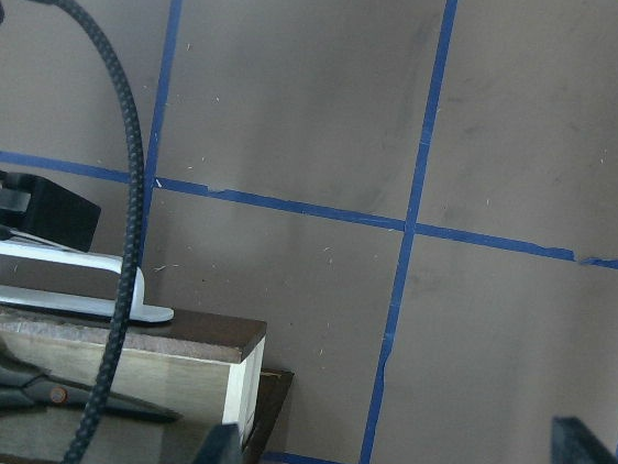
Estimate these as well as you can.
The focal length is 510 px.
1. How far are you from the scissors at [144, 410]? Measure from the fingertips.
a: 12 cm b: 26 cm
b
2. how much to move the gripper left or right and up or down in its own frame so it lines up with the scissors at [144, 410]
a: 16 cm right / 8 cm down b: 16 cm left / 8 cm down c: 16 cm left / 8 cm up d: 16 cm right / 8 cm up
b
